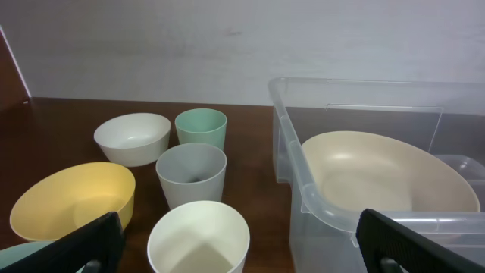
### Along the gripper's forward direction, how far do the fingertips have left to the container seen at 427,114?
0.305 meters along the approach axis.

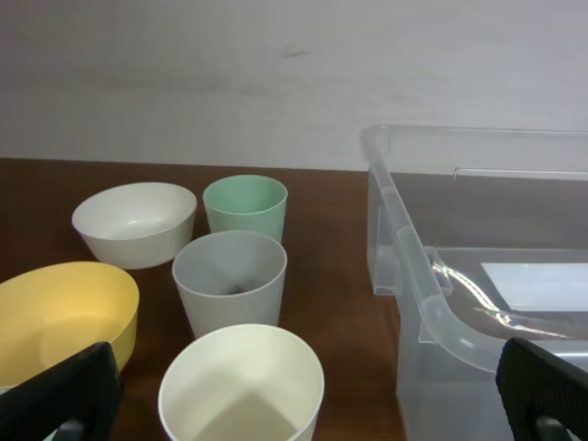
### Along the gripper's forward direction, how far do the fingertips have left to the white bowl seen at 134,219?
0.335 meters along the approach axis.

